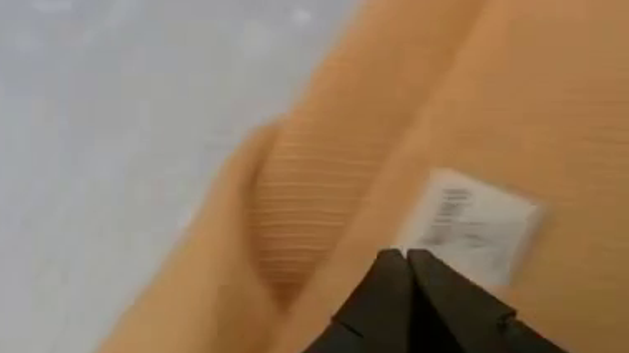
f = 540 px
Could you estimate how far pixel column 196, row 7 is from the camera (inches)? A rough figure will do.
Roughly 8 in.

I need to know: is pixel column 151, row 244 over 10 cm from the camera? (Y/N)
Y.

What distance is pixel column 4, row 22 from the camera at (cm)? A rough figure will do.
Roughly 20 cm.

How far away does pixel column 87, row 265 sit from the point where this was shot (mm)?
Roughly 172 mm.

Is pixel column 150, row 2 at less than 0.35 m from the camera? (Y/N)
Y.

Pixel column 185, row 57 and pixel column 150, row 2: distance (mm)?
Roughly 27 mm.

